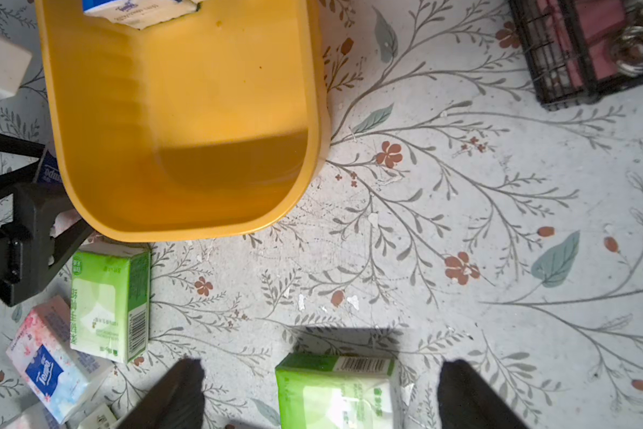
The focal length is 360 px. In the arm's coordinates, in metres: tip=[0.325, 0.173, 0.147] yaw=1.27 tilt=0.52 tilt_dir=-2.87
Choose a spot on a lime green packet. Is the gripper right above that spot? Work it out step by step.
Lime green packet: pixel (339, 394)
Spot straight below the gripper: (394, 250)
Gap right in the image ≈ -0.028 m
Gap up in the image ≈ -0.077 m
Image right, in the arm's axes = (cos(yaw), sin(yaw)) = (cos(1.27), sin(1.27)) = (0.296, 0.955)
Image up, in the arm's axes = (-sin(yaw), cos(yaw)) = (-0.955, 0.296)
Move = gap right · image right + gap up · image up = -0.028 · (0.296, 0.955) + (-0.077) · (-0.955, 0.296) = (0.065, -0.050) m
Target = tip + move = (0.325, 0.173) + (0.065, -0.050) = (0.390, 0.123) m
Length of the move = √(0.065² + (-0.050)²) = 0.082 m
Lined up (within 0.02 m)? 0.082 ≥ 0.02, so no
